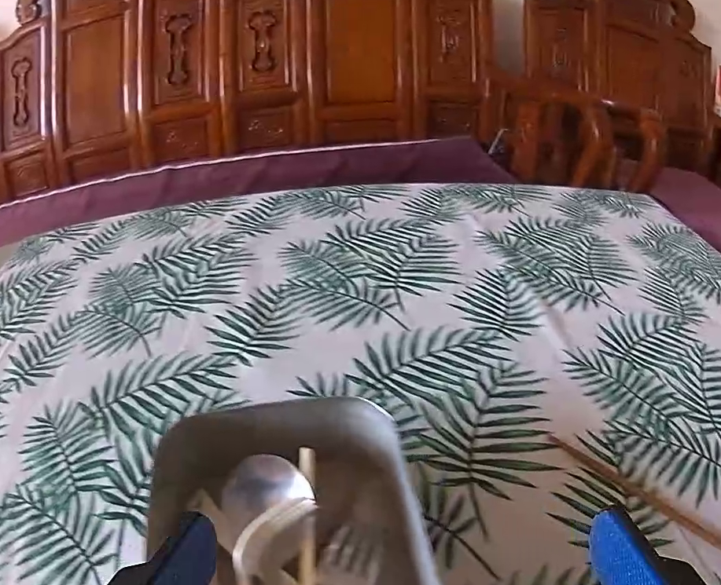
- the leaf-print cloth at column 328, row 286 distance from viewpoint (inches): 17.1
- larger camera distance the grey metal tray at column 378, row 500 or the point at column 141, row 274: point at column 141, row 274
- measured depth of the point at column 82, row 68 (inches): 41.7
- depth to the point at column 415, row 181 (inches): 38.0
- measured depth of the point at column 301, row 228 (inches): 21.2
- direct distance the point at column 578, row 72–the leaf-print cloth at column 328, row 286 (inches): 47.0
